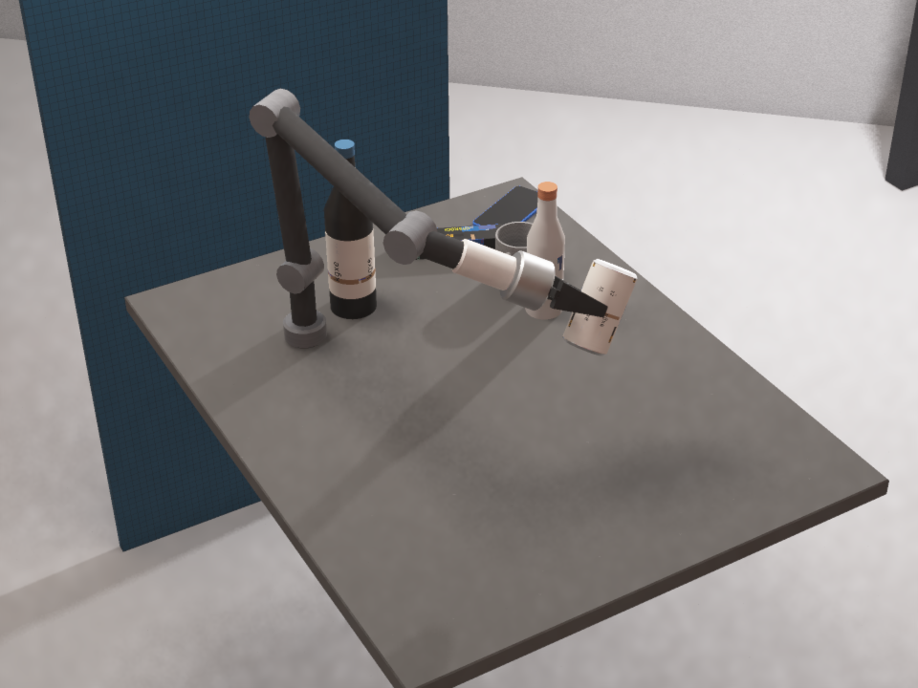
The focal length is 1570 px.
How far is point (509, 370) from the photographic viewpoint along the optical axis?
2.425 m

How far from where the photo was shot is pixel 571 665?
302.2cm

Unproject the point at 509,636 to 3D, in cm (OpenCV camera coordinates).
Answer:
(6.3, 37.0, 197.8)

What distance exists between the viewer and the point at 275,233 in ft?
10.020

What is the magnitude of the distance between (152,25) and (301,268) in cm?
59.8

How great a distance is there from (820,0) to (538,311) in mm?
2437

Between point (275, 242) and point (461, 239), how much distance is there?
1.767ft

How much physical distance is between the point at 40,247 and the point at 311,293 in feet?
6.625

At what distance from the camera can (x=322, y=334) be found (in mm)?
2475

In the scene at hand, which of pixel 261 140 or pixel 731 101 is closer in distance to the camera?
pixel 261 140

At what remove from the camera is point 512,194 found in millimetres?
2835

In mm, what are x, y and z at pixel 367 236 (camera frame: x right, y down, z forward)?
(-143, -169, 2461)

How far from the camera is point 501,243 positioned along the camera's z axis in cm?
256.1

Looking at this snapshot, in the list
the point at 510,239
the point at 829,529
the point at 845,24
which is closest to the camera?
the point at 510,239

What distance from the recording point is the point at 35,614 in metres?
3.139

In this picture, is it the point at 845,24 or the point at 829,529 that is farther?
the point at 845,24

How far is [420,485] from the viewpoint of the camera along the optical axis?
2.210 meters

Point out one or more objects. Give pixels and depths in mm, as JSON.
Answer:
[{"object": "phone", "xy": [511, 207], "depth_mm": 2797}]
